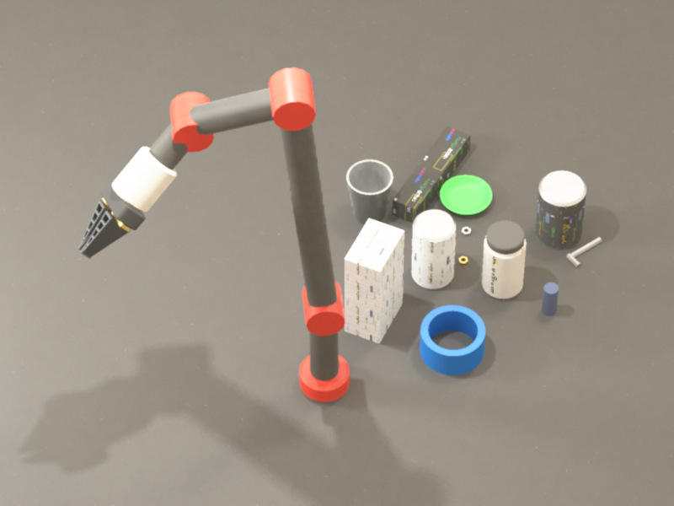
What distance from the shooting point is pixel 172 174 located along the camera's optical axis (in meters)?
3.895

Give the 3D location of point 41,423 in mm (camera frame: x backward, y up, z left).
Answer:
(-4181, -257, 444)

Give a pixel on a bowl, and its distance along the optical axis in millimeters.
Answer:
(466, 194), 4465 millimeters

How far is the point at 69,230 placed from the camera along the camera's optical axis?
4424 millimetres

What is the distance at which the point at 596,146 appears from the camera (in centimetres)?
453.5

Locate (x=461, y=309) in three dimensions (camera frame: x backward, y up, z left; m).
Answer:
(-4.258, -0.086, -0.190)

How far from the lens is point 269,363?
4252mm

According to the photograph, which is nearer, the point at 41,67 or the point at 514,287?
the point at 514,287

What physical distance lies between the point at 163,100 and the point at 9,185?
0.305 m

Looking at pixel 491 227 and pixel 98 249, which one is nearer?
pixel 98 249

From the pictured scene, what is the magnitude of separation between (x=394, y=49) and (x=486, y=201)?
377 mm

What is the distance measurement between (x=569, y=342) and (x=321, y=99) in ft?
2.102

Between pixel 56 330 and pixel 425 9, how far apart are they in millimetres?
905

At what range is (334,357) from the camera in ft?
13.623

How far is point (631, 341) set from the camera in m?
4.276

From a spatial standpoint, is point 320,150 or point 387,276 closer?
point 387,276

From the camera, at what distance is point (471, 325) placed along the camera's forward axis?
4261 mm

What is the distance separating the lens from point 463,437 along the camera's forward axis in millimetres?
4162

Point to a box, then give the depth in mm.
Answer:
[373, 280], 4163 mm
